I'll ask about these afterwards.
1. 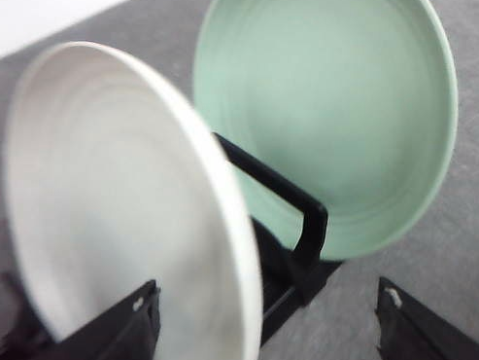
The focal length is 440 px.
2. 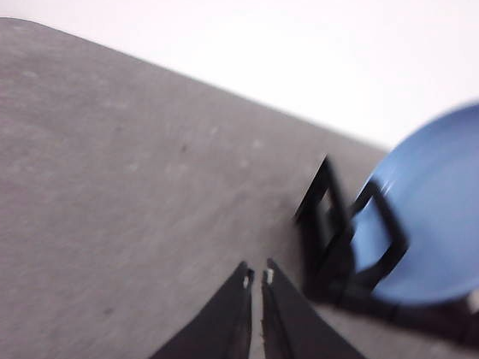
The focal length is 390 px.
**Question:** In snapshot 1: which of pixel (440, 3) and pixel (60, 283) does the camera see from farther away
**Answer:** pixel (440, 3)

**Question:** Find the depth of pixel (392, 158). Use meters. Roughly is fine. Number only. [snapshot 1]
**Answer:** 0.27

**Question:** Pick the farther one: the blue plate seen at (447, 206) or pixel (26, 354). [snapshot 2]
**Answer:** blue plate seen at (447, 206)

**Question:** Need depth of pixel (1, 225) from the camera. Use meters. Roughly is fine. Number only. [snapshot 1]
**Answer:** 0.37

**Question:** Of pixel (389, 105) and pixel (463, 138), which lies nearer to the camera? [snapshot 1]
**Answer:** pixel (389, 105)

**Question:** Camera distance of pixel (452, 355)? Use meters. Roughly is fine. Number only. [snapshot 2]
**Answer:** 0.32

